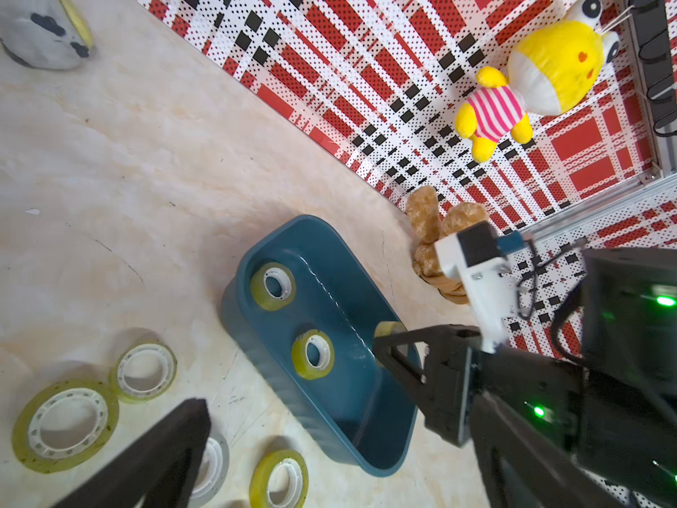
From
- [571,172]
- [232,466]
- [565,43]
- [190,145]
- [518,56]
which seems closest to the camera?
[232,466]

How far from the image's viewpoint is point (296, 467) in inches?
10.18

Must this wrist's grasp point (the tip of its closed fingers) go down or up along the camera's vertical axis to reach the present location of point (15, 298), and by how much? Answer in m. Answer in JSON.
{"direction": "up", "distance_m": 0.022}

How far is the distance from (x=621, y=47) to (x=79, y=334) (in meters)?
0.75

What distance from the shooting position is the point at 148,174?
0.938 feet

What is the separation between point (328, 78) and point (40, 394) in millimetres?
513

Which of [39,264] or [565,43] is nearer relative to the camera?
[39,264]

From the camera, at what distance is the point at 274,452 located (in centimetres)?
25.5

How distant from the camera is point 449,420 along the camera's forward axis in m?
0.19

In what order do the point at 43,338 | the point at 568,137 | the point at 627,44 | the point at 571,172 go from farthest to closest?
the point at 571,172, the point at 568,137, the point at 627,44, the point at 43,338

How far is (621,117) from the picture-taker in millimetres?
523

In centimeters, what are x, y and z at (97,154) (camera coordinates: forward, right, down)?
(25.9, -22.2, -8.6)

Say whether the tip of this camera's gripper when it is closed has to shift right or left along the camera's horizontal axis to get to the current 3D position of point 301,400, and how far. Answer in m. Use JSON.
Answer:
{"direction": "left", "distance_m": 0.032}

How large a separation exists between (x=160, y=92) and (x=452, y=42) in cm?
42.8

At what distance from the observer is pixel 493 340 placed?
0.21 metres

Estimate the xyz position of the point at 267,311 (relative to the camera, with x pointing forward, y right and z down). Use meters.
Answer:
(0.316, -0.078, 0.059)

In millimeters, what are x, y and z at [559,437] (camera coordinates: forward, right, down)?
(167, 128, 100)

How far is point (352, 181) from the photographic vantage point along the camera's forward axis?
1.889 feet

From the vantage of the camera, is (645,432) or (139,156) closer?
(645,432)

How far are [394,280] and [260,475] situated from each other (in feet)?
1.20

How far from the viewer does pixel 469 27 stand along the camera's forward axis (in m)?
0.43

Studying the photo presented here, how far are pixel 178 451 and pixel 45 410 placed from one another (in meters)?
0.16

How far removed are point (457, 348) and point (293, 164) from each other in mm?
367

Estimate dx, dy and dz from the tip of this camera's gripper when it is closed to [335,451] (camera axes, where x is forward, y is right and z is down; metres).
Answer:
(0.173, -0.003, 0.124)

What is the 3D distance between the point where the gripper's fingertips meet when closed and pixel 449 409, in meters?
0.13

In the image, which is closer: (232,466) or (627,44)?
(232,466)

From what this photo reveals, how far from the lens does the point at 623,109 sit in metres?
0.51
